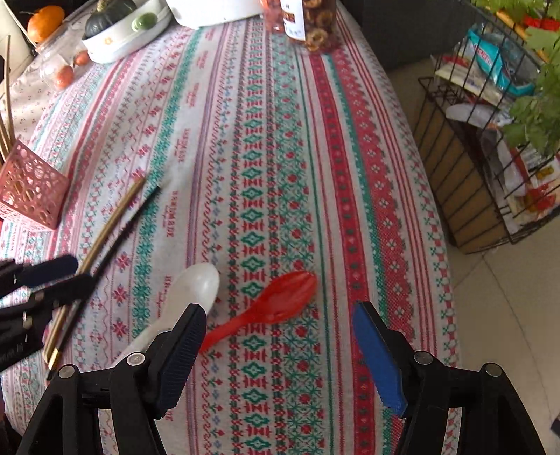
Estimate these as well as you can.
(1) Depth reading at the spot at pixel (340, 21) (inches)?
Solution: Around 10.1in
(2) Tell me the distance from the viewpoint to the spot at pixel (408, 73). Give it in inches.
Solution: Around 22.6in
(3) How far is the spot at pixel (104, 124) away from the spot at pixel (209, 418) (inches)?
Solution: Around 13.6in
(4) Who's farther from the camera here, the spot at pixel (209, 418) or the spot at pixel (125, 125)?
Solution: The spot at pixel (125, 125)
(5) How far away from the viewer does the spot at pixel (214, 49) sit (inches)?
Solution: Around 10.4in
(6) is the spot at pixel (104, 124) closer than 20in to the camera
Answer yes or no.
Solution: Yes
